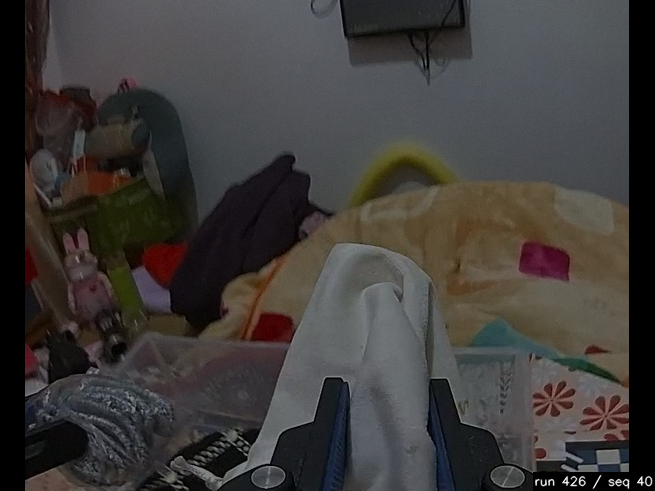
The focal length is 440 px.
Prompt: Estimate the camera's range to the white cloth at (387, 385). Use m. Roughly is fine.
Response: 0.1 m

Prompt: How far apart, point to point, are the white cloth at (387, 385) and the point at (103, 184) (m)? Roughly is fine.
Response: 1.7 m

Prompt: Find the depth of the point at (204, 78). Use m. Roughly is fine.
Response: 1.6 m

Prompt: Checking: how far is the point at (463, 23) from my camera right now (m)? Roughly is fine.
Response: 1.2 m

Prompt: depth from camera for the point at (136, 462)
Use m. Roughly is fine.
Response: 0.2 m

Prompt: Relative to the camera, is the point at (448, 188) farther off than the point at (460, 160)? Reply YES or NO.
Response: NO

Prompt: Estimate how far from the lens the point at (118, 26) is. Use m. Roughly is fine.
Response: 1.6 m

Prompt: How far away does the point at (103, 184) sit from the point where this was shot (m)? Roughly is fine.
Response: 1.5 m

